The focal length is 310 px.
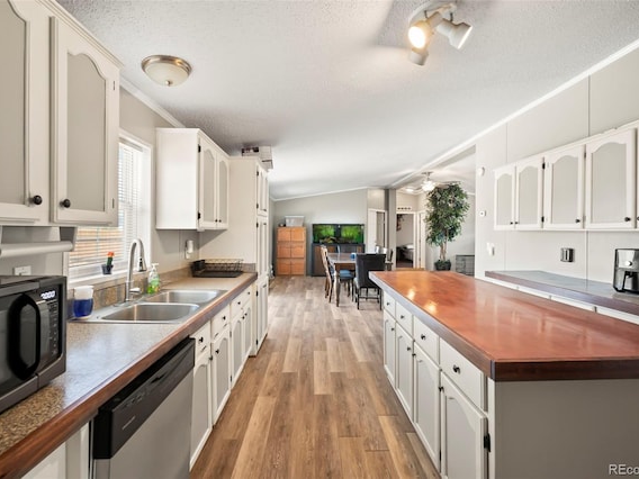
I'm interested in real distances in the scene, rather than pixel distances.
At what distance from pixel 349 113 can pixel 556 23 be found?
160 centimetres

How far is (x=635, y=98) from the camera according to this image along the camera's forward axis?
212 centimetres

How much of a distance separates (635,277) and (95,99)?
9.87 feet

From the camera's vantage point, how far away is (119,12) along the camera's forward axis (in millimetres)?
1451

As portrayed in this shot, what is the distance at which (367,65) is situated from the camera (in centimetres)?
210

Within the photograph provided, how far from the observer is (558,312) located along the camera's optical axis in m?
1.53

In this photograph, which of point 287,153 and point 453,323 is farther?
point 287,153

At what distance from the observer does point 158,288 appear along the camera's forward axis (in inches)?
89.5

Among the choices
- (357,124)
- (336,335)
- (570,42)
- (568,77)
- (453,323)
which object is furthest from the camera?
(336,335)

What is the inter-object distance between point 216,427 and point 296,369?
103cm

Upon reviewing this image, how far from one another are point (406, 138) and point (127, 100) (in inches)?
123

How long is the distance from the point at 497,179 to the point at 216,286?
3055 millimetres

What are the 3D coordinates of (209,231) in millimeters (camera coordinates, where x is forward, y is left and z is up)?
(3319, 1173, 90)

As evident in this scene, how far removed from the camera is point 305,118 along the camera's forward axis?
300 cm

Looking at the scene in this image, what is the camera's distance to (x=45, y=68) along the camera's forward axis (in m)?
1.04

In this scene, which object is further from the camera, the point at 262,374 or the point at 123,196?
the point at 262,374

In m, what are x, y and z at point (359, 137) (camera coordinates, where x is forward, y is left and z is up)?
(3.82, -0.49, 1.26)

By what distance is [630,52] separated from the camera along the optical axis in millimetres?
2109

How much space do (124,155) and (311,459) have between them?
2387 mm

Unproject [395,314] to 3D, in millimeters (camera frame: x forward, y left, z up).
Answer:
(2369, -583, -574)

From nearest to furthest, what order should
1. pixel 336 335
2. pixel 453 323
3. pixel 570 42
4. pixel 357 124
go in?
pixel 453 323, pixel 570 42, pixel 357 124, pixel 336 335

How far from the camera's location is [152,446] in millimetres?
1158
